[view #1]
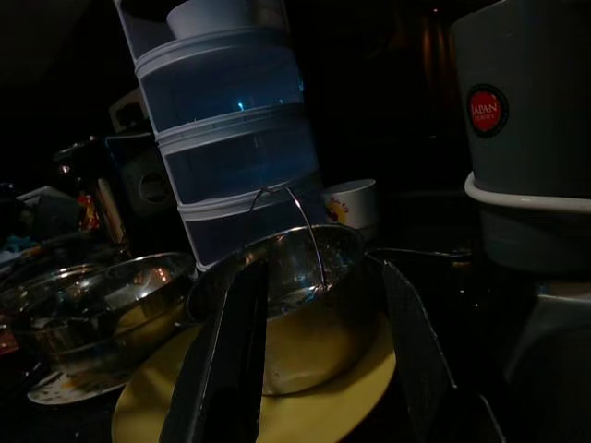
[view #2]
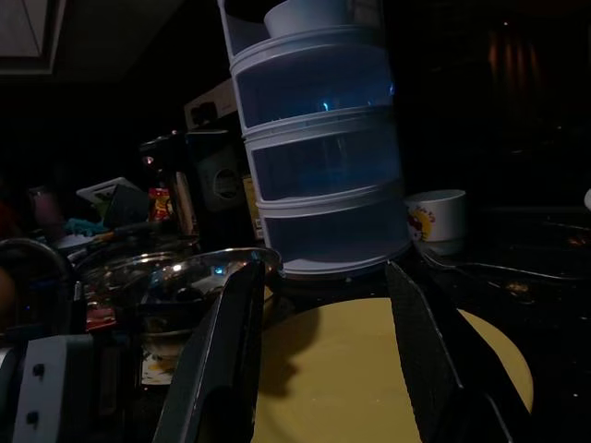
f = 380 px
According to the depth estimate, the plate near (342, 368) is 30.1cm from the camera.
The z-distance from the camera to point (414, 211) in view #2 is 52.5cm.
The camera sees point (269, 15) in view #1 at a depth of 51.2cm.
